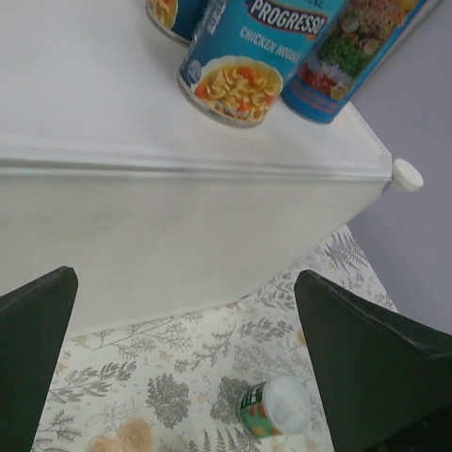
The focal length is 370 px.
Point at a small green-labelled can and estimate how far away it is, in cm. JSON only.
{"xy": [275, 405], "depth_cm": 43.4}
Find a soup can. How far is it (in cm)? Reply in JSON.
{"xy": [176, 18], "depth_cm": 32.6}
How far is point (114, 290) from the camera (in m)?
0.354
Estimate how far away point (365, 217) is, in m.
0.856
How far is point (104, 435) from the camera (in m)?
0.402
